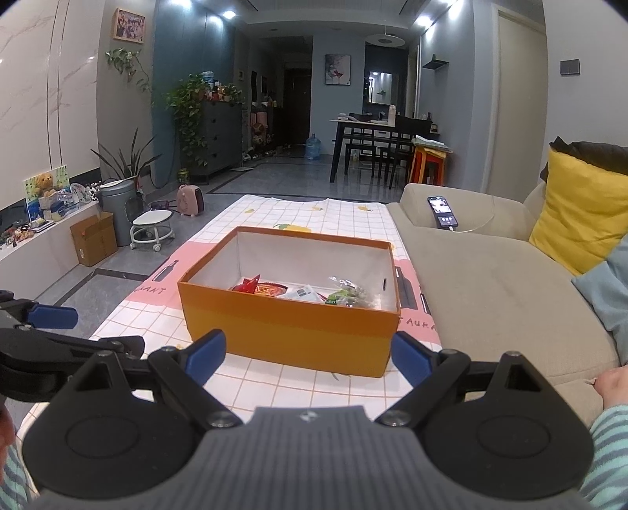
What is the true 3D distance from the orange cardboard box at 291,325 to the spot at pixel 135,41? Tell me briefly.
About 277.1 centimetres, straight-line.
Where along the depth axis is the checked lemon-print tablecloth at 298,220, counting from the camera? Tell me briefly.
92.8 centimetres from the camera.
I'd like to know the distance between the phone at 442,211 and the checked lemon-print tablecloth at 298,220. Tell me briefly.
Estimated: 52.1 centimetres.
For this photo, is the phone at 442,211 or the beige sofa at 490,275 closer to the camera? Answer in a sentence.
Pretty sure it's the beige sofa.
